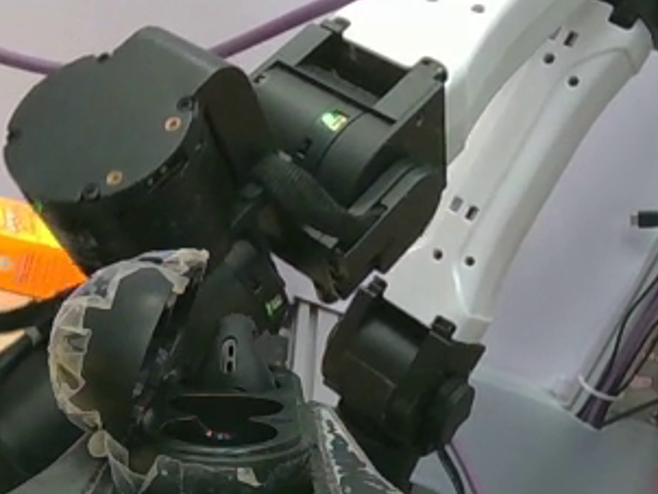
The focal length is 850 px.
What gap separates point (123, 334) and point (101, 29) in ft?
2.27

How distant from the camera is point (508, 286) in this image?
816 millimetres

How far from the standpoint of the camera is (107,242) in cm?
22.9

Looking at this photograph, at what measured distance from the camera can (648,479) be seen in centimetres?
75.5

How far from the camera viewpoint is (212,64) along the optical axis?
0.24 metres

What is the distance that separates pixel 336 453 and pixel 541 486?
605 mm

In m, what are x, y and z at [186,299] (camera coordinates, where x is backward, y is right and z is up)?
(-0.110, -0.019, -0.007)

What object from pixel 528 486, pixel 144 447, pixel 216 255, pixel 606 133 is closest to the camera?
pixel 144 447

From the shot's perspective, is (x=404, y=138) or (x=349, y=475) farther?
(x=404, y=138)

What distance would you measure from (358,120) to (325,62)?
39 mm

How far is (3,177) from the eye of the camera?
30.93 inches

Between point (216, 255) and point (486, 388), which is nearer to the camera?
point (216, 255)

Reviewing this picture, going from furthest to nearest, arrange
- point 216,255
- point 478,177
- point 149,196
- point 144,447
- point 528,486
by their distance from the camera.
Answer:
1. point 528,486
2. point 478,177
3. point 216,255
4. point 149,196
5. point 144,447

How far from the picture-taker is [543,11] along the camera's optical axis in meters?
0.37

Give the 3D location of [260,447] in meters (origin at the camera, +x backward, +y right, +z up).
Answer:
(-0.103, -0.008, -0.025)

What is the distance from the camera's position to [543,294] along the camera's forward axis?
2.679 feet

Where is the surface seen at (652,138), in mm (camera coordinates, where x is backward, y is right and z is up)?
(-765, 282, 94)

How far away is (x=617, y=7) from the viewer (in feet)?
1.47

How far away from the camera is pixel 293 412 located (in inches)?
4.54

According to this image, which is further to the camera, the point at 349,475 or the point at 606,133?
the point at 606,133

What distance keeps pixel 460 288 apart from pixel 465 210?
4.4 centimetres

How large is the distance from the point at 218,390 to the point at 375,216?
185mm

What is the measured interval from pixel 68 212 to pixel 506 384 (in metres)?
0.67
